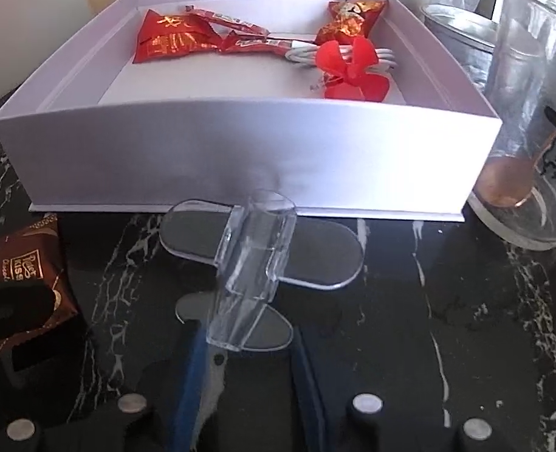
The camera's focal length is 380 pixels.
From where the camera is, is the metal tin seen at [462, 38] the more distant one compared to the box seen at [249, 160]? yes
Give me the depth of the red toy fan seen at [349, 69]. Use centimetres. about 21.0 centimetres
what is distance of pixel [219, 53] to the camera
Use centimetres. about 27.8 centimetres
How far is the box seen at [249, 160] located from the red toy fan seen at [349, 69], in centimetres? about 10.9 centimetres
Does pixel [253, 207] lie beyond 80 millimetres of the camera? yes
